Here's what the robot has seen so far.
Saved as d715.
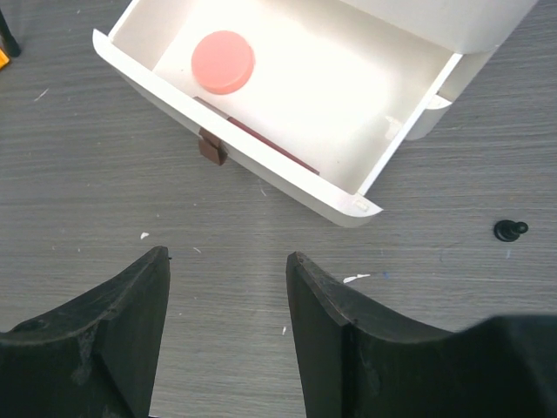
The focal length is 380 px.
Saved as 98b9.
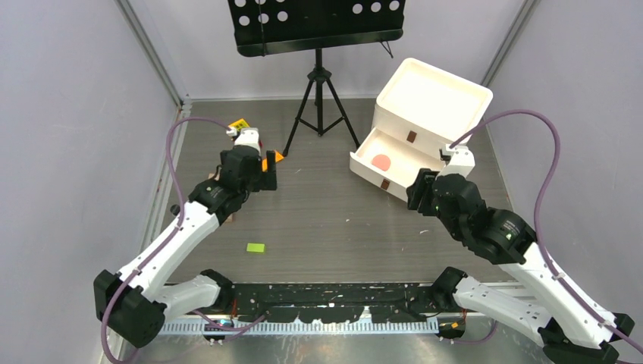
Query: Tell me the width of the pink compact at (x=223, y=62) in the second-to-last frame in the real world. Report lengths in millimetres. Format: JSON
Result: {"result_mm": 57}
